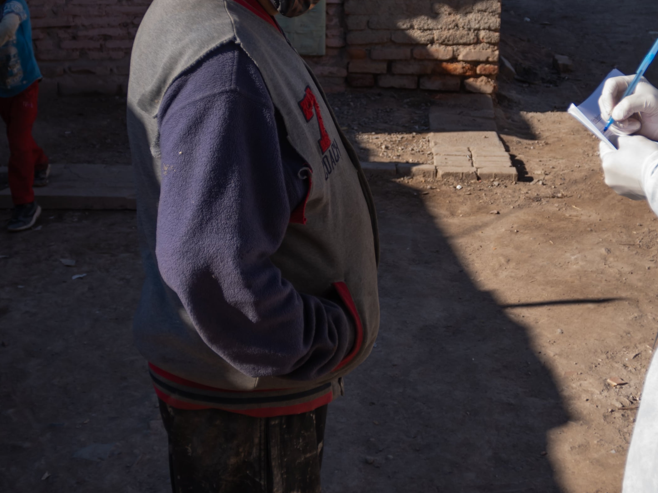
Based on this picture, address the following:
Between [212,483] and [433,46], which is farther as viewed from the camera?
[433,46]

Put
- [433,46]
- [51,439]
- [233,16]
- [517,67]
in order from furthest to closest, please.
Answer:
[517,67], [433,46], [51,439], [233,16]

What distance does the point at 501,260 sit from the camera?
502cm

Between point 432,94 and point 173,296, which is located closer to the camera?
point 173,296

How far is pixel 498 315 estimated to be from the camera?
14.5 ft

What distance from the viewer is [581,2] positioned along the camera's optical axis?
12986 millimetres

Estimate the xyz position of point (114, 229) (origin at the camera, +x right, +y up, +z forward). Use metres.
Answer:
(-1.21, 0.10, 5.39)

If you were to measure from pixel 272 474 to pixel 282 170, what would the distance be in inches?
25.1

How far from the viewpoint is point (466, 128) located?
6941 mm

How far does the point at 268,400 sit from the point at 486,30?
243 inches

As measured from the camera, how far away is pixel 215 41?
1.54 m

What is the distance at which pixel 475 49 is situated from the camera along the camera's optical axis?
751 cm

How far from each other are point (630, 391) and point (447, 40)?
4360 mm

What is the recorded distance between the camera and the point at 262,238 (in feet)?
5.01

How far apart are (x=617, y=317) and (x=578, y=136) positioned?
3.12 m

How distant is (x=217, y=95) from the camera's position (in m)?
1.50

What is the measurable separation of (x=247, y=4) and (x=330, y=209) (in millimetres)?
403

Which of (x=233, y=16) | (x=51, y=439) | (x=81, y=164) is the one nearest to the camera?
(x=233, y=16)

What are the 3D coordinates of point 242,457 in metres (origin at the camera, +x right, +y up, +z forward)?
(-0.16, -0.40, 1.81)

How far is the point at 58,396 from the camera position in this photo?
3.76 metres

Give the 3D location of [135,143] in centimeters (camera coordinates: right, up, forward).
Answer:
(-35, 19, 174)

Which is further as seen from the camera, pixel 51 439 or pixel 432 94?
pixel 432 94

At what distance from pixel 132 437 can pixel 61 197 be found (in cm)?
248
